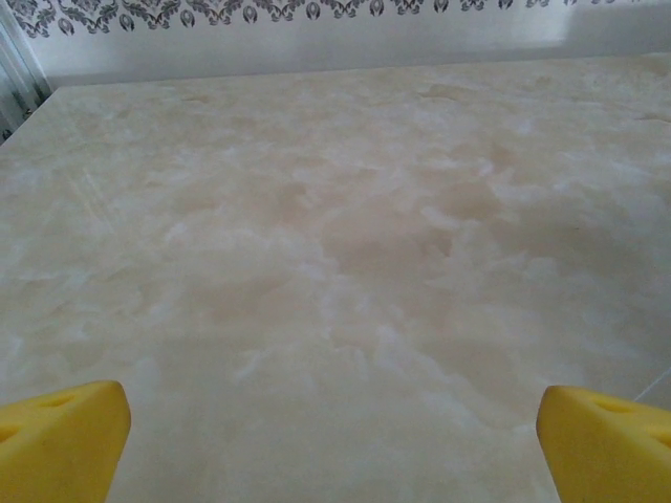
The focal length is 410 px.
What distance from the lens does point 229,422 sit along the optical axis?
0.547 feet

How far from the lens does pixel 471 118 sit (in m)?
0.32

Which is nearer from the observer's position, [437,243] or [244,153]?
[437,243]

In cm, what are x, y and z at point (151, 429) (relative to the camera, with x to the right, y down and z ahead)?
(-7.2, 7.1, 16.7)

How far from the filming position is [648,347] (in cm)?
17.8

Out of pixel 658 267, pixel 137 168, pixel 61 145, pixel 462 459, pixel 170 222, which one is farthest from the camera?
pixel 61 145

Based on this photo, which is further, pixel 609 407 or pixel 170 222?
pixel 170 222

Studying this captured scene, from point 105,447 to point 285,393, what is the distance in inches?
3.70

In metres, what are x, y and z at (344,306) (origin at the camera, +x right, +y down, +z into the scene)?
(0.008, 0.025, 0.203)

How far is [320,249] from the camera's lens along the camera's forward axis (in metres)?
0.23

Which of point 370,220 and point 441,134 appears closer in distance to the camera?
point 370,220

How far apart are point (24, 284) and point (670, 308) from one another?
330 millimetres

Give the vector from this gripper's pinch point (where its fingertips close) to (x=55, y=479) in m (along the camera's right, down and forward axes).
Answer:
(-0.049, 0.005, -0.022)

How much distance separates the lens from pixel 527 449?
0.502ft

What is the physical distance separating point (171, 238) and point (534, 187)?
225 millimetres

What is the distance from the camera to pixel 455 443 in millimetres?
156

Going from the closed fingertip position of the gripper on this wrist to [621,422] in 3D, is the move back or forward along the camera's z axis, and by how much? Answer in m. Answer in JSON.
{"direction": "back", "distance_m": 0.022}

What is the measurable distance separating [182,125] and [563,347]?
0.31 metres

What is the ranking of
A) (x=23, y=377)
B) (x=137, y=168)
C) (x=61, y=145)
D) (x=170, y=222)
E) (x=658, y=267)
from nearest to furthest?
(x=23, y=377), (x=658, y=267), (x=170, y=222), (x=137, y=168), (x=61, y=145)

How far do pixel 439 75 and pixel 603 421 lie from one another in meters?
0.36

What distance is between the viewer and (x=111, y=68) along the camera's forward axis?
0.42m

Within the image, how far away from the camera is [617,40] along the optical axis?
401 mm

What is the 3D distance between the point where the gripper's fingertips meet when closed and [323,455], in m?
0.07

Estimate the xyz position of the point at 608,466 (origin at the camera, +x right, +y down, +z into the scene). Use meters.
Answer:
(0.049, 0.037, 0.071)

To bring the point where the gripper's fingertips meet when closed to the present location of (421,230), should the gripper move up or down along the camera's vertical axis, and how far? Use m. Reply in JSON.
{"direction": "up", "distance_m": 0.049}

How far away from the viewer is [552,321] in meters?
0.19

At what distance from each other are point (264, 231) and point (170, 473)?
0.13 meters
